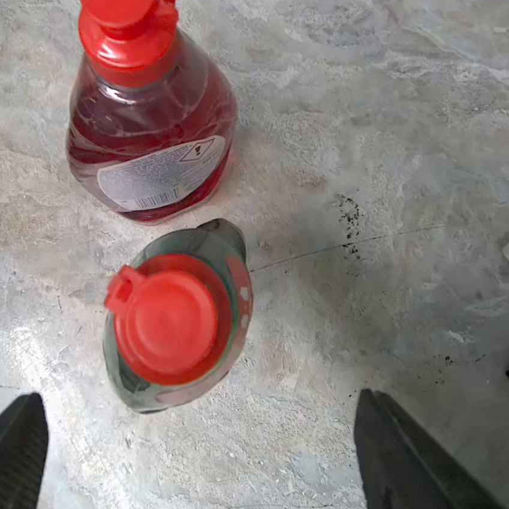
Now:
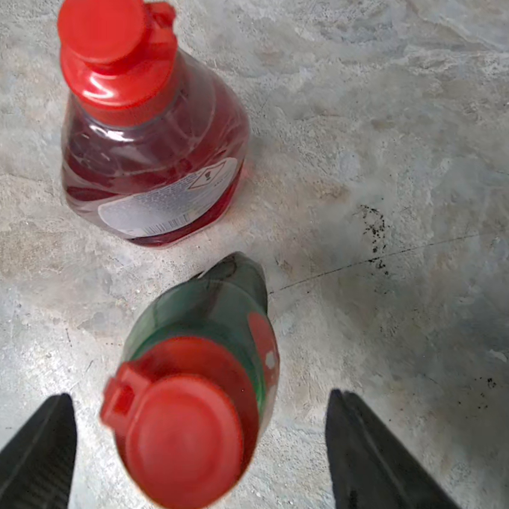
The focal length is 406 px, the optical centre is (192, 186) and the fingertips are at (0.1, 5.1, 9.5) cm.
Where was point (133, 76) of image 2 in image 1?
[140, 43]
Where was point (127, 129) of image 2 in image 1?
[131, 90]
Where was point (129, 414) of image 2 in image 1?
[129, 300]
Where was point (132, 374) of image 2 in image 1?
[129, 272]
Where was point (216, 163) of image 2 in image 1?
[206, 138]
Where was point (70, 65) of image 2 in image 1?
[87, 31]
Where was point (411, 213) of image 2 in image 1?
[384, 204]
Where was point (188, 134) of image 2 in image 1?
[182, 103]
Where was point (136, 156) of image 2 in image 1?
[136, 117]
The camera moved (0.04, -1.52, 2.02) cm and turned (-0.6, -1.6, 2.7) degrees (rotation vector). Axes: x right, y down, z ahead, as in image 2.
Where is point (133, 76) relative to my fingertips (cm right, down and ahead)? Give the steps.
In image 1: (140, 43)
Lens distortion: small, but non-square pixels can throw off triangulation
Depth by eye ≈ 9.9 cm
Right of the camera ≈ -1.4 cm
Down from the camera ≈ -2.5 cm
From the fingertips = (right, down, depth) - fingertips = (-1.4, -2.5, 9.9) - (0.1, 5.1, 9.5) = (-1.5, -7.6, 0.4) cm
Between the fingers? no
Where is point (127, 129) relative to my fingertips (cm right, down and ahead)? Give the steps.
In image 1: (131, 90)
Lens distortion: small, but non-square pixels can throw off triangulation
Depth by eye ≈ 11.3 cm
Right of the camera = (x - centre x) × depth / focal length = (127 - 192) × 11.3 / 406 = -1.8 cm
Down from the camera = (y - centre y) × depth / focal length = (129 - 186) × 11.3 / 406 = -1.6 cm
From the fingertips = (right, down, depth) - fingertips = (-1.8, -1.6, 11.3) - (0.1, 5.1, 9.5) = (-1.9, -6.7, 1.8) cm
Between the fingers? no
